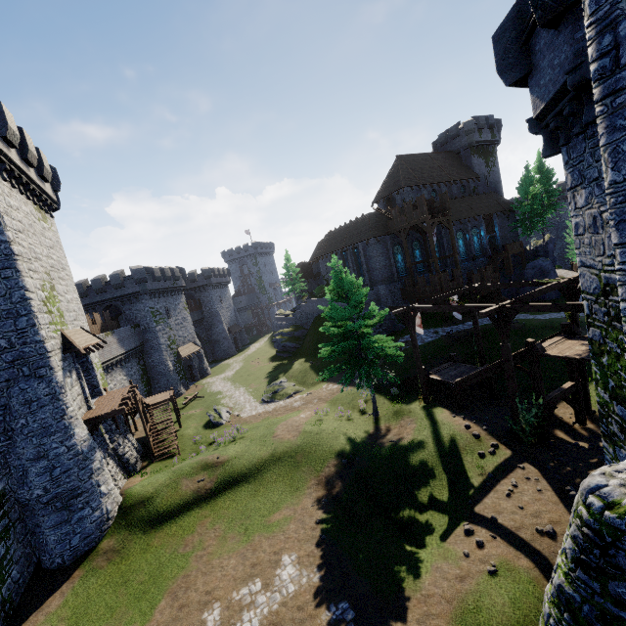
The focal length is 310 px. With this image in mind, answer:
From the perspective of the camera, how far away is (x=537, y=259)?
43.0 meters

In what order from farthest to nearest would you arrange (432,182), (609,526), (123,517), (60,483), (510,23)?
(432,182), (123,517), (60,483), (510,23), (609,526)

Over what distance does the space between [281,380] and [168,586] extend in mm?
20667

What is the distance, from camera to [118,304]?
39531 mm

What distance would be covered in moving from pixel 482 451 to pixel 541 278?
38.6m

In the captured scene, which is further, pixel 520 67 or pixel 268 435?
pixel 268 435

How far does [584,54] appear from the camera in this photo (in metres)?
7.36

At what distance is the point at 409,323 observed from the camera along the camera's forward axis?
20.0 metres

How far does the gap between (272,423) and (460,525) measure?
628 inches

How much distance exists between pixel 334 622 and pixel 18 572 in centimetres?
1436

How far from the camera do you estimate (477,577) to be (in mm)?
9664

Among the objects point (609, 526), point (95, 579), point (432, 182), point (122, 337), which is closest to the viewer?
point (609, 526)

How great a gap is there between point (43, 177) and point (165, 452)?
69.7 feet

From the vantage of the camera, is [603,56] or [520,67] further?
[520,67]

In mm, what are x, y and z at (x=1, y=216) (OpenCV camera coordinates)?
(-14875, -4600, 14945)

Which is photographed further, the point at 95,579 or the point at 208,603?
the point at 95,579

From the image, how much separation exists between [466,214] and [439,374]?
30391 mm

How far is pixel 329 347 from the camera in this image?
21.2 meters

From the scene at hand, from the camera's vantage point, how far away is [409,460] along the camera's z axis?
15875mm

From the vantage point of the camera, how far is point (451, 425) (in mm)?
17297

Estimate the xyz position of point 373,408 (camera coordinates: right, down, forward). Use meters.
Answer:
(4.16, 6.59, 21.64)

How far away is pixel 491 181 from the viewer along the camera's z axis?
164 feet

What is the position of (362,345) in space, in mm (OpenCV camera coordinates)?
(3067, 2035, 19438)
